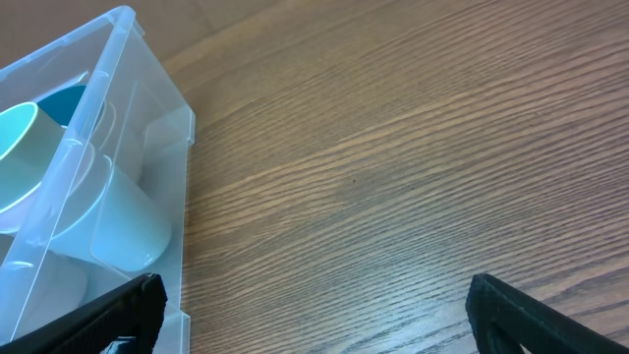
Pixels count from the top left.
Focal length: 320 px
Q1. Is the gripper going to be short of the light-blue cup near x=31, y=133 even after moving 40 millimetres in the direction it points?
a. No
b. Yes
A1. b

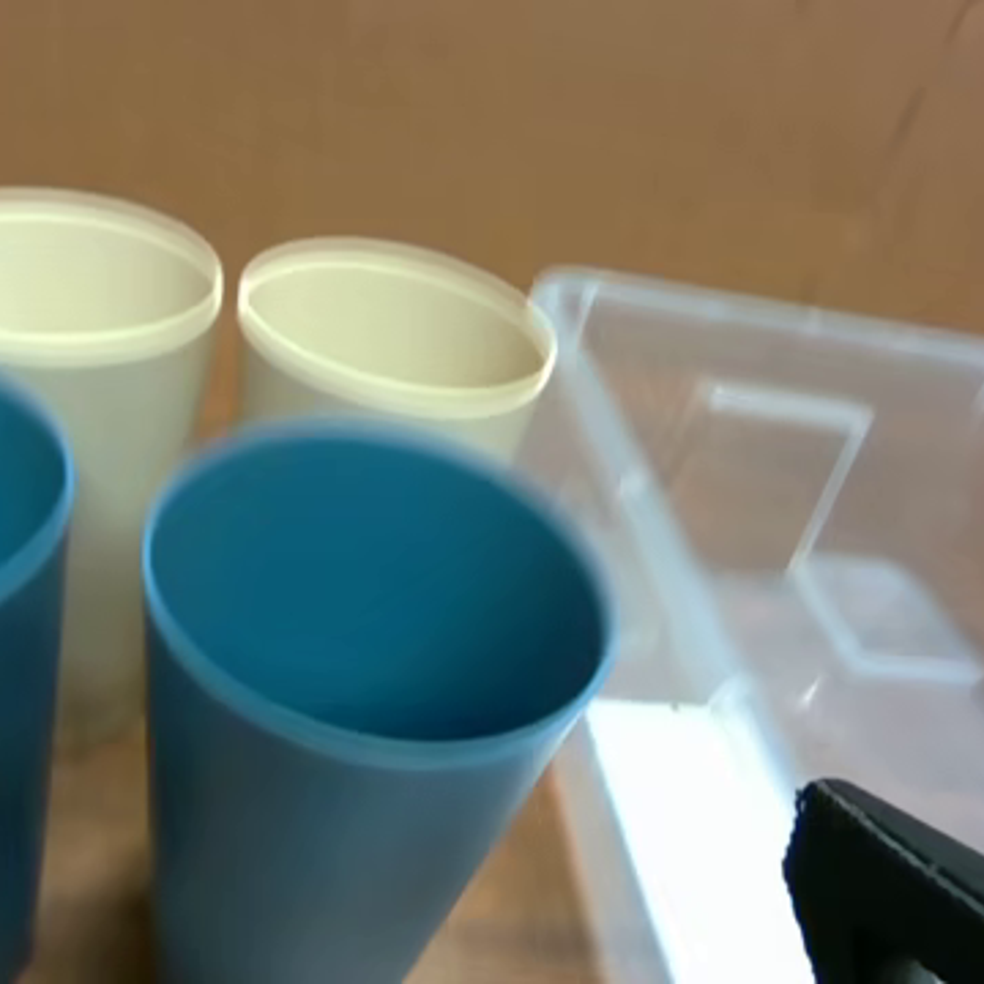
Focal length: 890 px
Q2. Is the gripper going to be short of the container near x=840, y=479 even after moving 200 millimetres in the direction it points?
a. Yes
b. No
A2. a

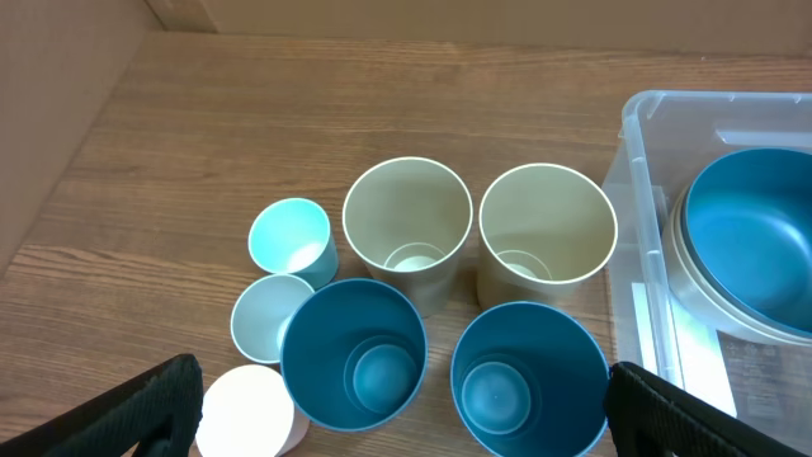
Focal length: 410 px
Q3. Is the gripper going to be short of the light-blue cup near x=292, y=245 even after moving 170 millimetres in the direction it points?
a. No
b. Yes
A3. b

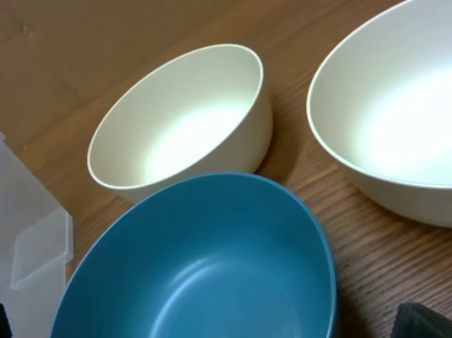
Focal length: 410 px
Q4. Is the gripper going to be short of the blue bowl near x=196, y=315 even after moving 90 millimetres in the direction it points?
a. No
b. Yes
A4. b

